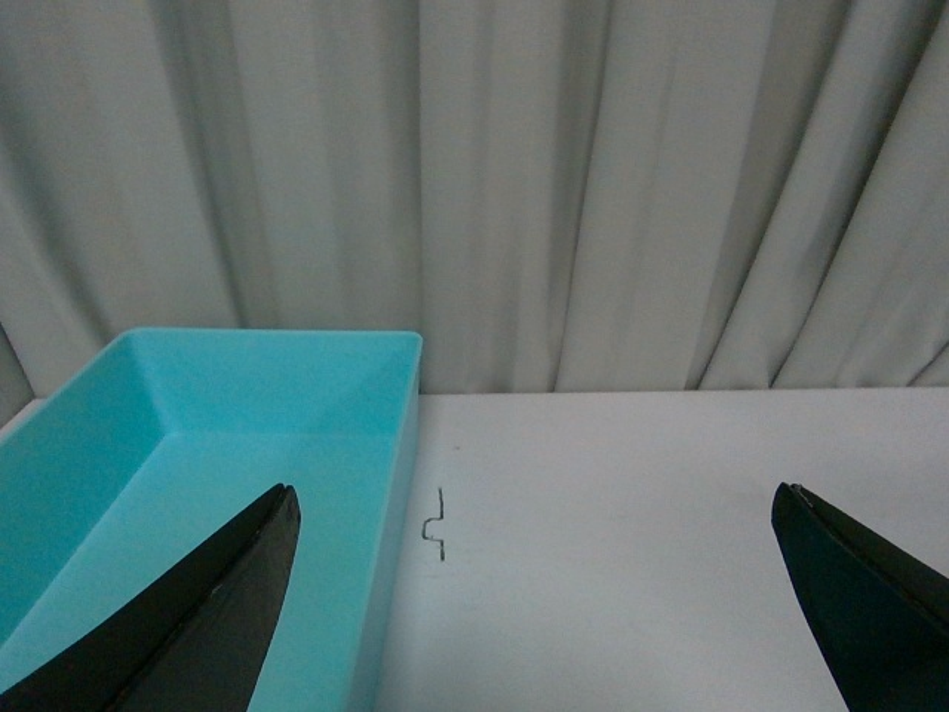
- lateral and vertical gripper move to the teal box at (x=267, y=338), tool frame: Left by 6.8 inches, down by 5.8 inches
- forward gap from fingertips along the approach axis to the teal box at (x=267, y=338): 13.3 inches
